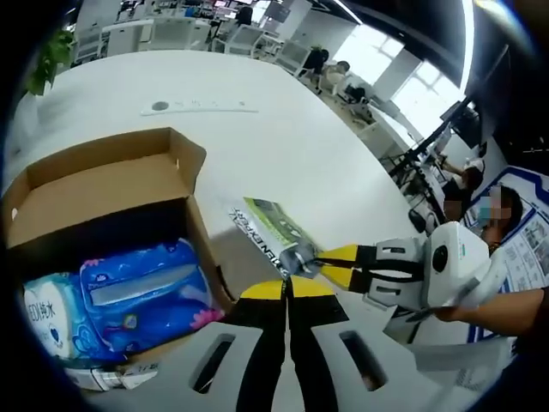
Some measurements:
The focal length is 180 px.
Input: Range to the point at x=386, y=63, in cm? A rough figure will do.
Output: ~313 centimeters
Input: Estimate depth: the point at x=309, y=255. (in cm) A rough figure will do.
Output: ~18 centimeters
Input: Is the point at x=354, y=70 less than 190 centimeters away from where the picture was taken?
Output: No
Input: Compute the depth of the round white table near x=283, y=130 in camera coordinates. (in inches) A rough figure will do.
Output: ~17 inches
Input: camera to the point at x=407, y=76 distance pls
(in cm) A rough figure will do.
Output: ~295 centimeters
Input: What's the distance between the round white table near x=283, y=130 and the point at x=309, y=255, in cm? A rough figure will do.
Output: ~34 centimeters
